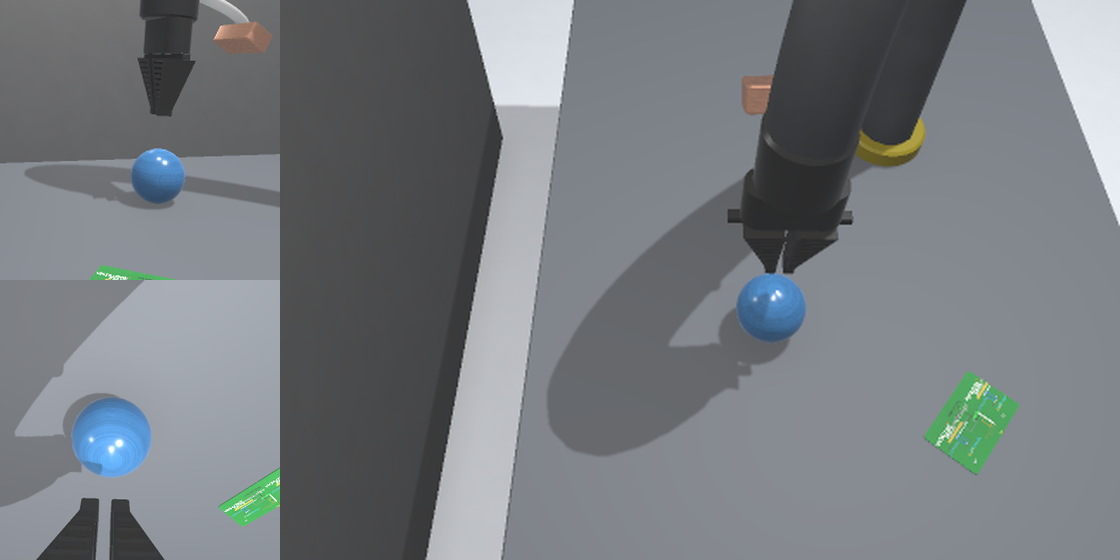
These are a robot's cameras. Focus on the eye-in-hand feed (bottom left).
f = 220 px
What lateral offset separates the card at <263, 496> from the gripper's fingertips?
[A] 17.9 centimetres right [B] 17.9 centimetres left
A
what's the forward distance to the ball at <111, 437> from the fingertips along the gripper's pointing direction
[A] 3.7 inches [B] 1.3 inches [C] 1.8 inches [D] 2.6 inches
C
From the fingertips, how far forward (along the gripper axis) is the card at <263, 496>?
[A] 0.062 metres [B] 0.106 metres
B
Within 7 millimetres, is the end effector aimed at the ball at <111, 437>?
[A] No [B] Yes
A
